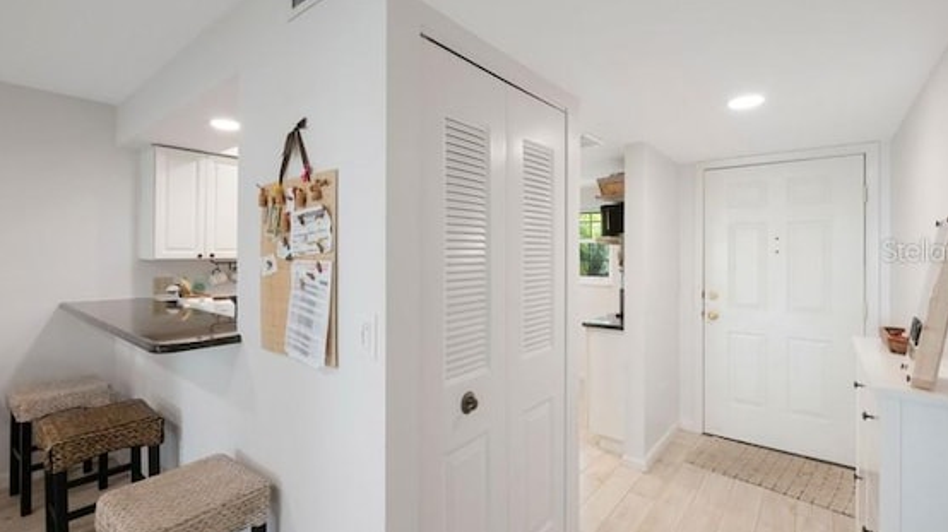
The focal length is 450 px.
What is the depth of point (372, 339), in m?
1.232
